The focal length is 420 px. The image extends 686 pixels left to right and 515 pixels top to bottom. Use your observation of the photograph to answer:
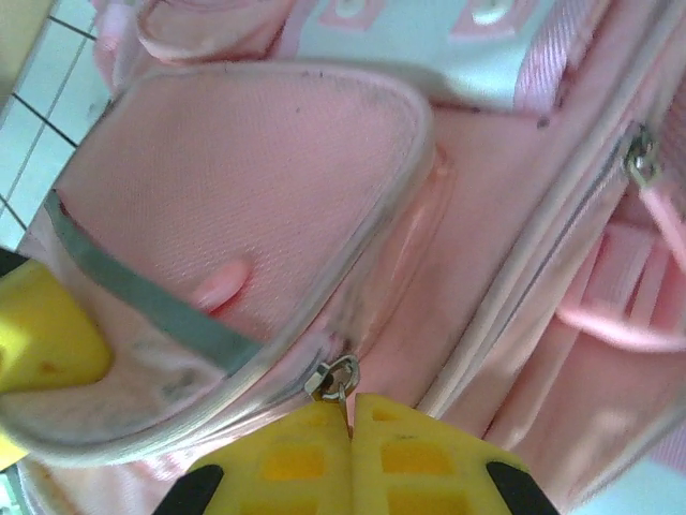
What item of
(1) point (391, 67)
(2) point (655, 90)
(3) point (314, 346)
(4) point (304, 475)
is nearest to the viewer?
(4) point (304, 475)

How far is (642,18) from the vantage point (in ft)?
0.385

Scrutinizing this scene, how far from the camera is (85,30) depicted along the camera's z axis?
1.446 ft

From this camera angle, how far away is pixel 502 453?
65mm

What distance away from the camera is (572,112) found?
12.1 centimetres

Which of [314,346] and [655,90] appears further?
[655,90]

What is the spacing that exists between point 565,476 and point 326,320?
0.109 m

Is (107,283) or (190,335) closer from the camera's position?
(190,335)

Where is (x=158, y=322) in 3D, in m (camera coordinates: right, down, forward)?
(-0.051, 0.017, 0.118)

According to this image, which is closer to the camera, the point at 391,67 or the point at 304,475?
the point at 304,475

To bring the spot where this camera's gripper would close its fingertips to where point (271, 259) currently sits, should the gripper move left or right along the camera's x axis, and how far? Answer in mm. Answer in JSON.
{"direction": "left", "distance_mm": 21}

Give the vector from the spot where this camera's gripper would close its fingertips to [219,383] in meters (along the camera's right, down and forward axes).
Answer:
(-0.030, -0.007, 0.004)

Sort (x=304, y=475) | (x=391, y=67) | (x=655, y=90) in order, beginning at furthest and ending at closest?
(x=391, y=67), (x=655, y=90), (x=304, y=475)

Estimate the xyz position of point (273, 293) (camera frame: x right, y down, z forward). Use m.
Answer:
(-0.017, 0.008, 0.104)

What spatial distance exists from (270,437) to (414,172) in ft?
0.228

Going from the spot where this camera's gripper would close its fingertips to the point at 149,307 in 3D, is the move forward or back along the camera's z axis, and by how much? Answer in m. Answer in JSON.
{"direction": "forward", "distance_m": 0.029}

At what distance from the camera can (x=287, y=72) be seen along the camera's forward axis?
143 millimetres

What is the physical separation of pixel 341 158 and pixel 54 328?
3.62 inches

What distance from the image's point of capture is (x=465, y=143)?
132 mm

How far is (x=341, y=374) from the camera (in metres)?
0.091

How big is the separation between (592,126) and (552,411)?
9.2 cm

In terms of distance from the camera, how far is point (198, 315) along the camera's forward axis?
11.1 cm

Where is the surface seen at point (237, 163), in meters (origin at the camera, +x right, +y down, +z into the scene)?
(-0.033, -0.031, 0.134)

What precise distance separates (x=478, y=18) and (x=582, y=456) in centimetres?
14.9

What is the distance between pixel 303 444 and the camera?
0.231ft

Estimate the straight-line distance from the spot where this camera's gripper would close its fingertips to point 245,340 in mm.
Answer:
31

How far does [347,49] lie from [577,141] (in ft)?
0.289
